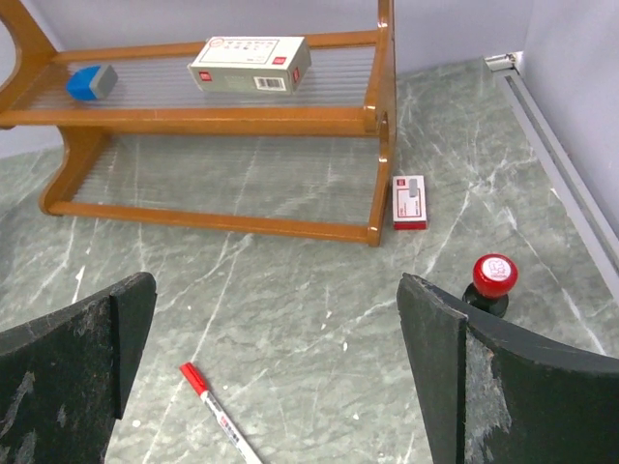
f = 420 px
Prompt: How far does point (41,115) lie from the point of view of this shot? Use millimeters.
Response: Depth: 494 millimeters.

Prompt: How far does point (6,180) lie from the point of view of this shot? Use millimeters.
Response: Depth: 698 millimeters.

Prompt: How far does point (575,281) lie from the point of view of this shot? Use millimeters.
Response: Depth: 426 millimeters.

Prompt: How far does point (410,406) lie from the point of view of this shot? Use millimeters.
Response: Depth: 386 millimeters.

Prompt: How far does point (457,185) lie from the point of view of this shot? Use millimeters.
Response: Depth: 520 millimeters.

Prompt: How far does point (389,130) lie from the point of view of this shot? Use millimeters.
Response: Depth: 474 millimeters.

